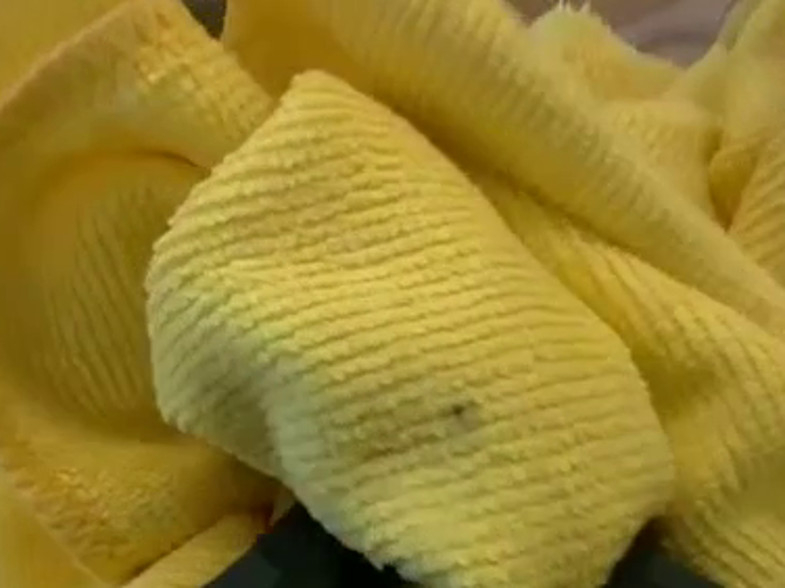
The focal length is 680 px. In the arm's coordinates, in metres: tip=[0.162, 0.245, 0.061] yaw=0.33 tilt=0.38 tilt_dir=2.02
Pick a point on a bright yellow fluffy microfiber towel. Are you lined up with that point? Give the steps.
Bright yellow fluffy microfiber towel: pixel (418, 267)
Spot straight below the gripper: (441, 499)
Error right in the picture ~ -0.004 m
Error up in the picture ~ 0.030 m
Picture right, in the arm's axes = (cos(yaw), sin(yaw)) = (cos(0.33), sin(0.33)) = (0.946, 0.324)
Picture up, in the arm's axes = (-sin(yaw), cos(yaw)) = (-0.324, 0.946)
Move = error right * picture right + error up * picture up = -0.004 * (0.946, 0.324) + 0.030 * (-0.324, 0.946) = (-0.014, 0.027) m
Target = tip + move = (0.162, 0.245) + (-0.014, 0.027) = (0.148, 0.272) m
Length of the move = sqrt((-0.014)**2 + 0.027**2) = 0.030 m
Lined up (within 0.02 m)? 0.030 >= 0.02, so no
